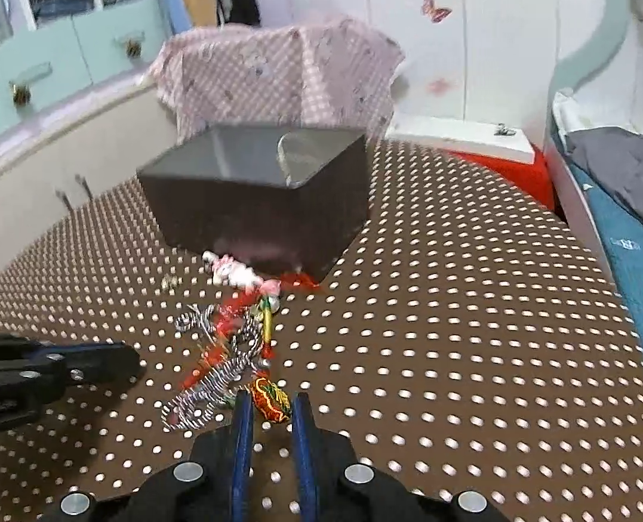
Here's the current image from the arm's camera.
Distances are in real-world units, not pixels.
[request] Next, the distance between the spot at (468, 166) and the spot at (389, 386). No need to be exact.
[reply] The Euclidean distance from the spot at (468, 166) to the spot at (389, 386) measures 0.25 m.
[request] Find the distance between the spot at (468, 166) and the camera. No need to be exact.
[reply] The camera is separated from the spot at (468, 166) by 0.33 m.
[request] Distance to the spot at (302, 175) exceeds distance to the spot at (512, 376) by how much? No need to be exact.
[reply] The depth of the spot at (302, 175) exceeds that of the spot at (512, 376) by 0.03 m.
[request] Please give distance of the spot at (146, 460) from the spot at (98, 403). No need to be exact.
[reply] The spot at (146, 460) and the spot at (98, 403) are 0.05 m apart.
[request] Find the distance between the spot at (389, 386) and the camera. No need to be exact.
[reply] Looking through the camera, the spot at (389, 386) is about 0.16 m away.
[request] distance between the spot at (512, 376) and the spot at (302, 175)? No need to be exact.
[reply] The spot at (512, 376) and the spot at (302, 175) sit about 0.15 m from each other.
